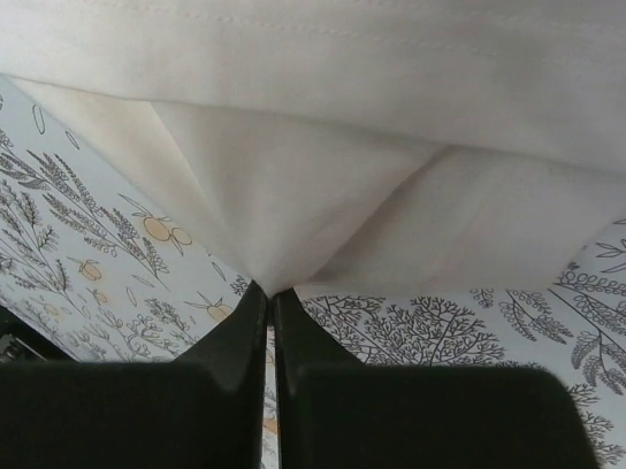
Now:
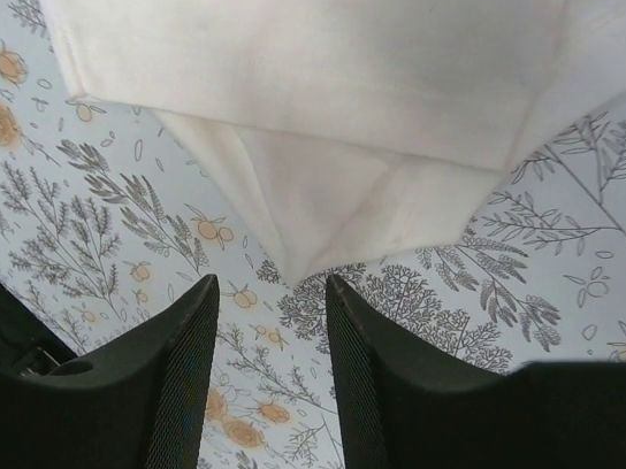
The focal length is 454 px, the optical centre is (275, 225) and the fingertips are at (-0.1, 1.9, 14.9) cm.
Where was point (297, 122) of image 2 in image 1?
[241, 92]
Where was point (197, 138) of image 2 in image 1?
[82, 114]
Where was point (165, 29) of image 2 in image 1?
out of view
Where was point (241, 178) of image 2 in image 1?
[166, 170]
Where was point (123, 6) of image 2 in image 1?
out of view
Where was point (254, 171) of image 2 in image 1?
[187, 162]
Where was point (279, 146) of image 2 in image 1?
[224, 129]
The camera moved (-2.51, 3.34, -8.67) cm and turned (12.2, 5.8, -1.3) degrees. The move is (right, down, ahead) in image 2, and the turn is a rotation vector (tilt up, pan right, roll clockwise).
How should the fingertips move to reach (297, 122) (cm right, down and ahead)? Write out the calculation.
Same point in image 1: (241, 92)
Lens distortion: small
With the camera's turn undone = (241, 92) rotated by (-12.2, -5.8, 1.3) degrees = (198, 190)
Parallax in x = 198 − 297 = -99 px
Pixels from centre = 198 − 275 = -77 px
Depth = (focal length × move right − pixels from centre × move ahead) ÷ parallax = (454 × (-2.51) − (-77) × (-8.67)) ÷ (-99) = (-1139.54 − 667.59) ÷ (-99) = -1807.13 ÷ (-99) = 18.3 cm
Right of the camera = (x − centre x) × depth ÷ focal length = (297 − 275) × 18.3 ÷ 454 = 0.9 cm
Down from the camera = (y − centre y) × depth ÷ focal length = (122 − 225) × 18.3 ÷ 454 = -4.2 cm
From the fingertips = (right, down, depth) − fingertips = (0.9, -4.2, 18.3) − (-0.1, 1.9, 14.9) = (1.0, -6.1, 3.4) cm
Between the fingers? no
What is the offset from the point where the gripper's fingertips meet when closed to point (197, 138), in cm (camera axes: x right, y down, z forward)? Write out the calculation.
Same point in image 1: (82, 114)
Lens distortion: small
With the camera's turn undone = (82, 114) rotated by (-12.2, -5.8, 1.3) degrees = (34, 205)
Parallax in x = 34 − 197 = -163 px
Pixels from centre = 34 − 275 = -241 px
Depth = (focal length × move right − pixels from centre × move ahead) ÷ parallax = (454 × (-2.51) − (-241) × (-8.67)) ÷ (-163) = (-1139.54 − 2089.47) ÷ (-163) = -3229.01 ÷ (-163) = 19.8 cm
Right of the camera = (x − centre x) × depth ÷ focal length = (197 − 275) × 19.8 ÷ 454 = -3.4 cm
Down from the camera = (y − centre y) × depth ÷ focal length = (138 − 225) × 19.8 ÷ 454 = -3.8 cm
From the fingertips = (right, down, depth) − fingertips = (-3.4, -3.8, 19.8) − (-0.1, 1.9, 14.9) = (-3.3, -5.7, 4.9) cm
Between the fingers? no
